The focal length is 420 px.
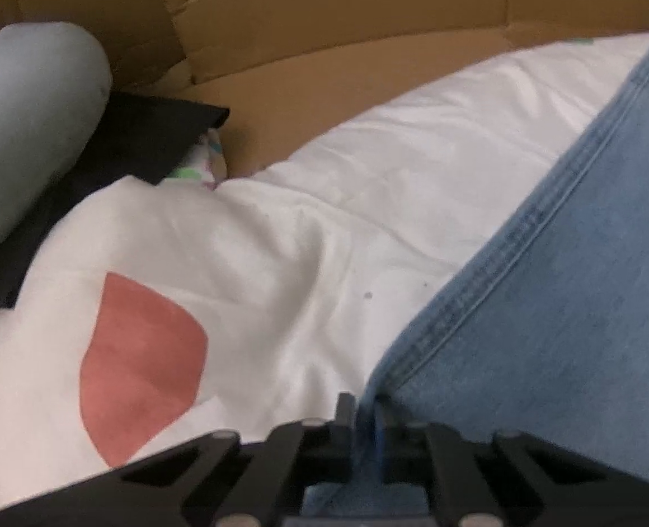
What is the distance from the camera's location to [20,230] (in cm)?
16.2

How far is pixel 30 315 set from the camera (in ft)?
0.47

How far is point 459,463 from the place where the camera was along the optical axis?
0.08 metres

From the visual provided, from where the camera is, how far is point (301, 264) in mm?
188

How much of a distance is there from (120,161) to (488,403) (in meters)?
0.23

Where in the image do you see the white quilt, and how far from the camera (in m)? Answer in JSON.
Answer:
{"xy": [308, 225], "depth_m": 0.200}

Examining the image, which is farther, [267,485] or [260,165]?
[260,165]

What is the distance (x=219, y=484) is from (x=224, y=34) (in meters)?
0.33

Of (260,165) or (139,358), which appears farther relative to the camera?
(260,165)

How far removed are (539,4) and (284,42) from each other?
0.773 feet

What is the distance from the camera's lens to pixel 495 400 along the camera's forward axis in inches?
5.58

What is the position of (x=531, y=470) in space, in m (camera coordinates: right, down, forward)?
(0.041, 0.041, 0.069)

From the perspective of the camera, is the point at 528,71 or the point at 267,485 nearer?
the point at 267,485

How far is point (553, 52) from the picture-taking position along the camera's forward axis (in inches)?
10.34

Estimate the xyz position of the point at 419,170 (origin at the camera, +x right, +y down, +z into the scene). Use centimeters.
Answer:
(4.9, -5.0, 21.3)

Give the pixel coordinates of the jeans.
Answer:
(644, 276)

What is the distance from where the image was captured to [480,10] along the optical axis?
0.31 meters

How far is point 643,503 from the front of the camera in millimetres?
49

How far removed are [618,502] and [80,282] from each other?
18.1cm
